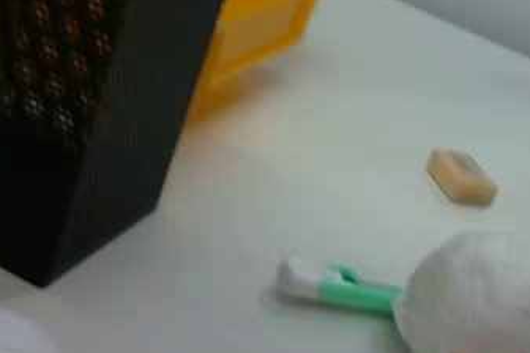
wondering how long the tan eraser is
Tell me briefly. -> It measures roughly 1.5 inches.
